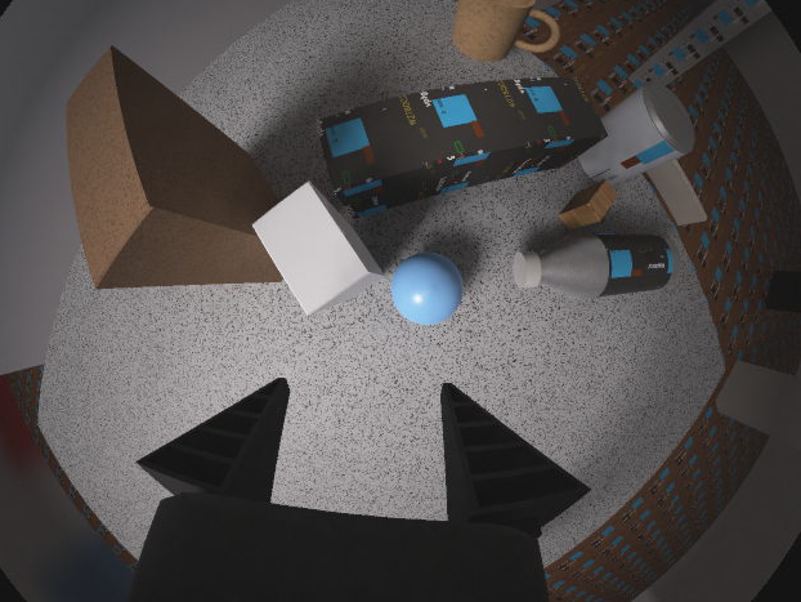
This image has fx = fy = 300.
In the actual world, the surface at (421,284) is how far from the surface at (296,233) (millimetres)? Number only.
101
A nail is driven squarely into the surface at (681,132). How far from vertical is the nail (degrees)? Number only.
0
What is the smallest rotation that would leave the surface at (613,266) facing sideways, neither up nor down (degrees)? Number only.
86
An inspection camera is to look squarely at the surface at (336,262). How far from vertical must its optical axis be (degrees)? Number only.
0
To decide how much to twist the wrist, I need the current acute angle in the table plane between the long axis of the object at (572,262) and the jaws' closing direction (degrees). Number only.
5
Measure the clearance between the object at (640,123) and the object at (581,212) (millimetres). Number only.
26
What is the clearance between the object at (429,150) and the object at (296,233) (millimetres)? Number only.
8
